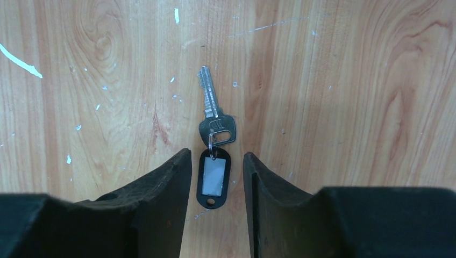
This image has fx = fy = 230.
Where is the black tag at (213, 179) left-right relative to the gripper fingers, and how far? 0.3 cm left, roughly.
Work out how far the black tag at (213, 179) is from the camera's viewpoint. It's about 16.5 cm away.
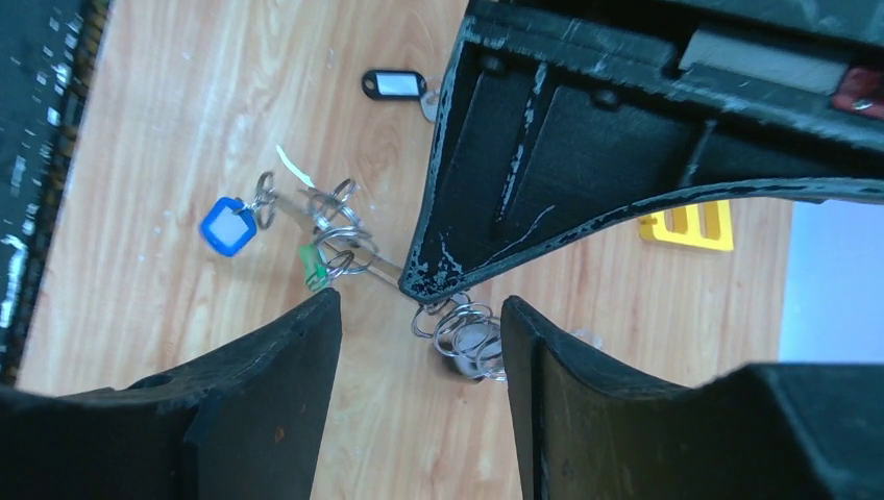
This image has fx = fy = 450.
Where is the blue tag at (225, 224) left-right relative to the gripper fingers, and how far? 11.3 cm left, roughly.
Work out how far the green tag at (311, 252) is from the camera's viewpoint. It's about 28.9 cm away.
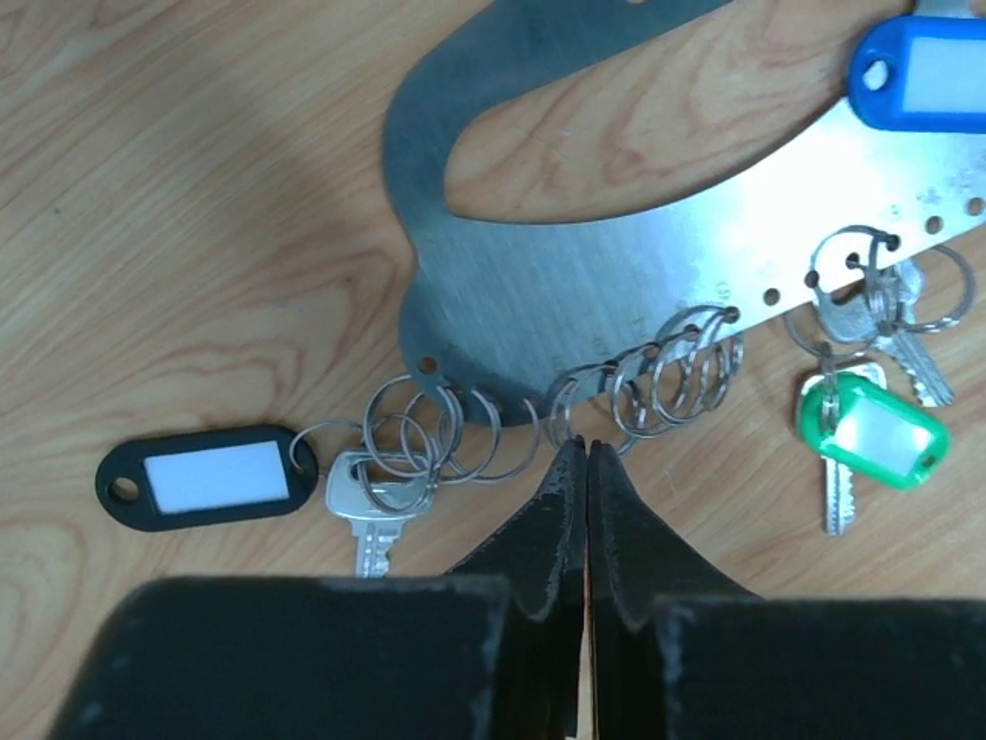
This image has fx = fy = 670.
Where is the blue tag at (951, 76) left-right relative to the gripper fingers, and how far? 7.5 cm right, roughly.
Work out how far the blue tag at (951, 76) is from the camera's viewpoint. It's about 13.7 cm away.
